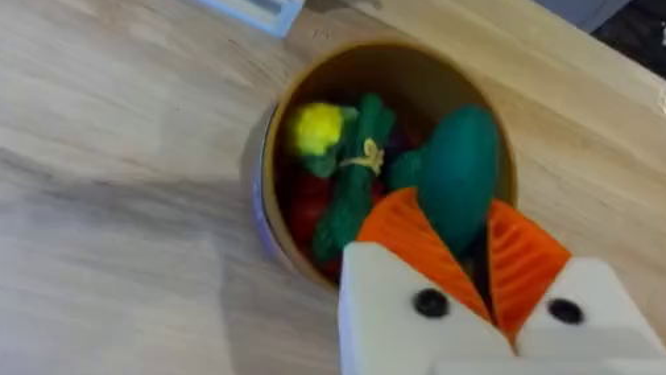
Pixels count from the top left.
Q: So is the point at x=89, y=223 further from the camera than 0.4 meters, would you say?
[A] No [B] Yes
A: A
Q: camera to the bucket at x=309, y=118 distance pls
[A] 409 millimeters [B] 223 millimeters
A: B
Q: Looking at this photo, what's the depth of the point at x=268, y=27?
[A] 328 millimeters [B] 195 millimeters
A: A
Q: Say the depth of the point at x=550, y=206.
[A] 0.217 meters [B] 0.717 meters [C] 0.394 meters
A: C
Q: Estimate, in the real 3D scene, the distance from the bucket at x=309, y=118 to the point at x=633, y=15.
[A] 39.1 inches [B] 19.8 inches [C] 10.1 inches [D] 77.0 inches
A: D
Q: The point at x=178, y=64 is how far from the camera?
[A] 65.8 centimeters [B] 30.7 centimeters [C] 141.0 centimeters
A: B
